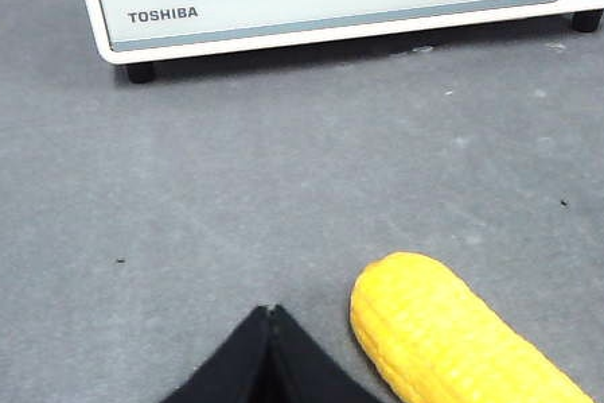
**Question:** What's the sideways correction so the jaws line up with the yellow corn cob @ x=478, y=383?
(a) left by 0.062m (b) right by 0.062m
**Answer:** b

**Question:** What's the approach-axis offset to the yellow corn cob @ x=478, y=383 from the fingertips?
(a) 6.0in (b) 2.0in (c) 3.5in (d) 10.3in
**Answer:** b

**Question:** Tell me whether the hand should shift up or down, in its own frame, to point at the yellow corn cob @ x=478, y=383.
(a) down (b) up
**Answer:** a

